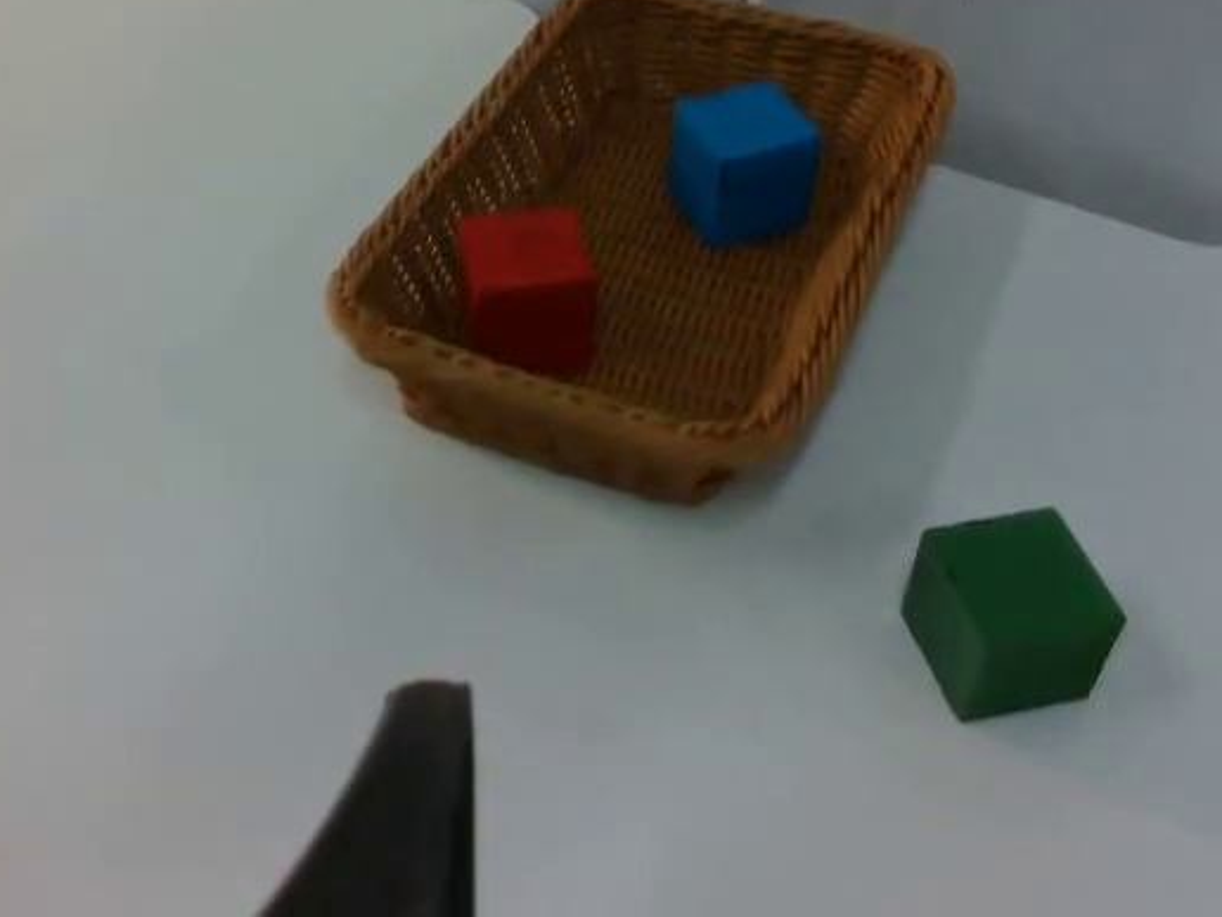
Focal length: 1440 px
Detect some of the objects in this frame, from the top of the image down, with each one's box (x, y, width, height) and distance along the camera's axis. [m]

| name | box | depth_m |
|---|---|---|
| blue cube | [670, 83, 152, 163] | 0.633 |
| red cube | [457, 209, 140, 165] | 0.576 |
| green cube | [902, 509, 223, 211] | 0.477 |

